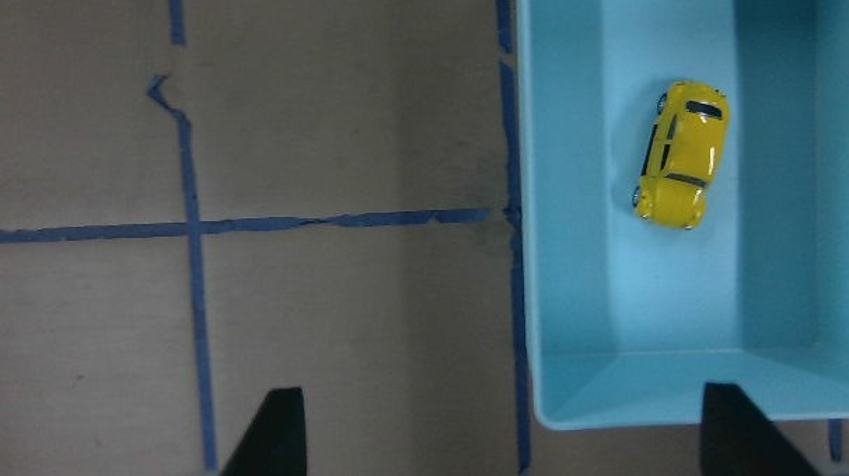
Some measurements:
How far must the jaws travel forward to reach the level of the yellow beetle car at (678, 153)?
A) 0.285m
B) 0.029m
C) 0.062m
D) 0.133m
A)

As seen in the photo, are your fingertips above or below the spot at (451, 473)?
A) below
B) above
B)

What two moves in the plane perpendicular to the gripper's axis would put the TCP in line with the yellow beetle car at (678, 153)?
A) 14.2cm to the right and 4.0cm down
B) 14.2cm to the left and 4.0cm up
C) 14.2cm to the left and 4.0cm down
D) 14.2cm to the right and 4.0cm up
D)

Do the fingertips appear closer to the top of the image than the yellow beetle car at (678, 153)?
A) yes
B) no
B)

